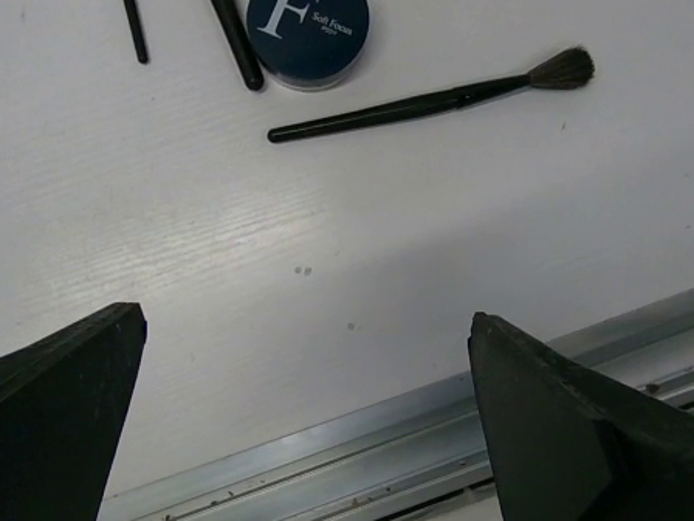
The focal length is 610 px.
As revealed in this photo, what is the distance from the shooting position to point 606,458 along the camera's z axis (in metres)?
0.077

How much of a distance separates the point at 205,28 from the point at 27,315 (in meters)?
0.188

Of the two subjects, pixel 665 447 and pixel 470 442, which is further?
pixel 470 442

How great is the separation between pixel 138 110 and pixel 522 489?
0.293 metres

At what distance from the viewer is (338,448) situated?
1.115 ft

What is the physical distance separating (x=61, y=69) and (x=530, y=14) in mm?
262

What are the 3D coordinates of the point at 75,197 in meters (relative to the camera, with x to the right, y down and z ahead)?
(-0.151, -0.035, 0.331)

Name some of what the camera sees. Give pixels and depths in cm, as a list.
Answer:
- dark-blue compact (307,19): 30.8 cm
- metal rail (451,436): 34.2 cm
- brush (436,104): 32.9 cm

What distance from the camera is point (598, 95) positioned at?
0.338 m

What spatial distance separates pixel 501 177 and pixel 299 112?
0.382 feet

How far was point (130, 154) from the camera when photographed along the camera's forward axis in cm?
33.2

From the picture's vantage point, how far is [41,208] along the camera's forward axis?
0.331 m

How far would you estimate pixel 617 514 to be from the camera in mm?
75

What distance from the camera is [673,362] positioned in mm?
346

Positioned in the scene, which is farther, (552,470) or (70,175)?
(70,175)

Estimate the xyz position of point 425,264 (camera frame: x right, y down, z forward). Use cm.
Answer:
(4.3, 0.2, 33.7)

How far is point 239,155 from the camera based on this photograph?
33.3 centimetres

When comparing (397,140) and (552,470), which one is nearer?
(552,470)
